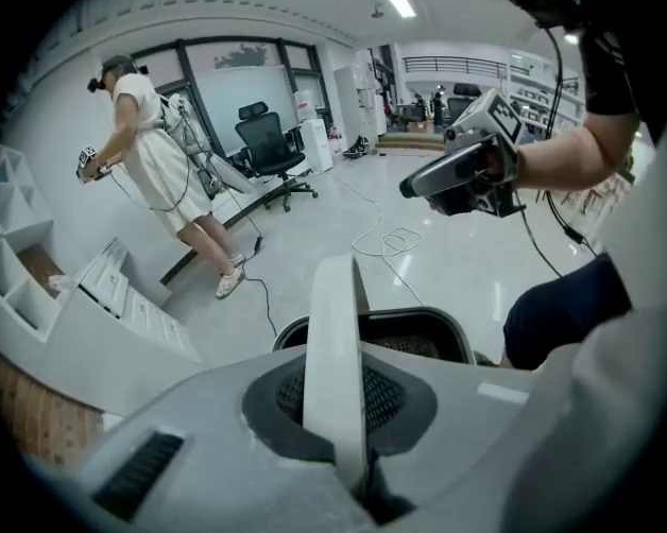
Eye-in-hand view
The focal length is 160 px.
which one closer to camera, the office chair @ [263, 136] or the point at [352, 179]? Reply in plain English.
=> Measured from the camera, the closer of the office chair @ [263, 136] and the point at [352, 179] is the office chair @ [263, 136].
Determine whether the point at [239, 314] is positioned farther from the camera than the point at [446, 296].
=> yes
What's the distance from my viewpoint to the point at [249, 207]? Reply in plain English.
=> The point at [249, 207] appears at a camera distance of 1.95 meters.
